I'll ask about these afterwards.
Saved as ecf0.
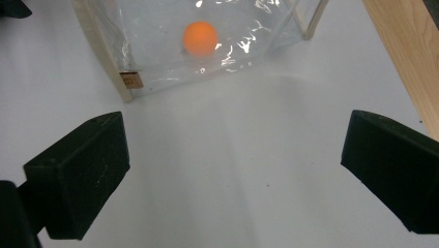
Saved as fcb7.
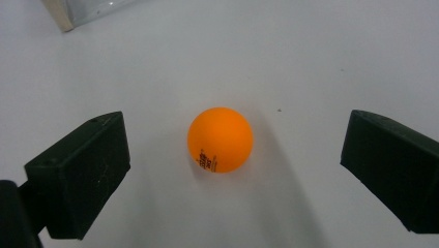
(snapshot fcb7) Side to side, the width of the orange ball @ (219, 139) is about 3.9 cm.
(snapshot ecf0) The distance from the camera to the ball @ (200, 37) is 28.9 cm.
